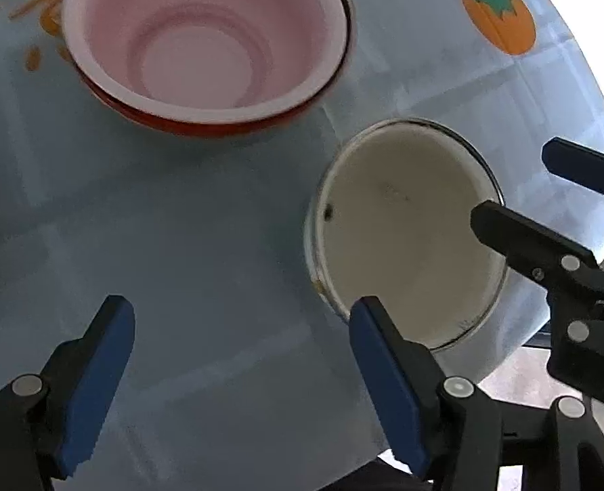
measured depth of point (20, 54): 17.4 cm.
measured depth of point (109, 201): 18.6 cm.
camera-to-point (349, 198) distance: 22.2 cm.
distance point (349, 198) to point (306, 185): 2.5 cm.
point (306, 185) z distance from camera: 21.5 cm.
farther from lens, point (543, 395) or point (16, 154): Point (543, 395).
